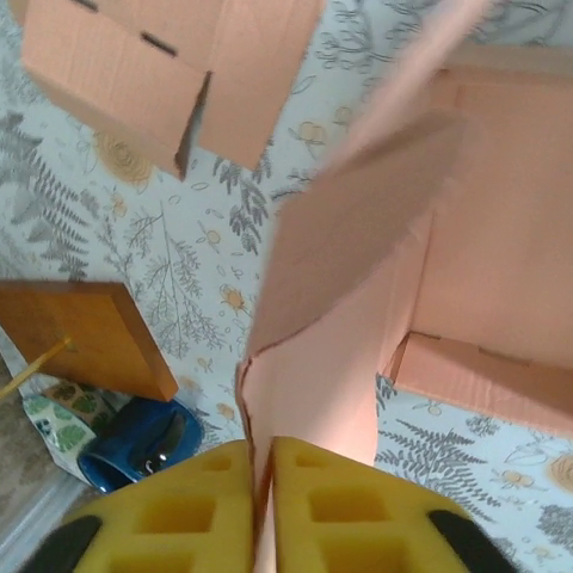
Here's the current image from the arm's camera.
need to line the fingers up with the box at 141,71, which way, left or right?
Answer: left
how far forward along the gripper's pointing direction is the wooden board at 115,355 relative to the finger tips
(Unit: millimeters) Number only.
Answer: 282
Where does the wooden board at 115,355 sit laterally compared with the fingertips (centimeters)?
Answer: left 12.6
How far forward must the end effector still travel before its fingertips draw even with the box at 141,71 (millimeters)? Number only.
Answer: 182
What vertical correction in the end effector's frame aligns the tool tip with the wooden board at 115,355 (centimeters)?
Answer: down 16.0
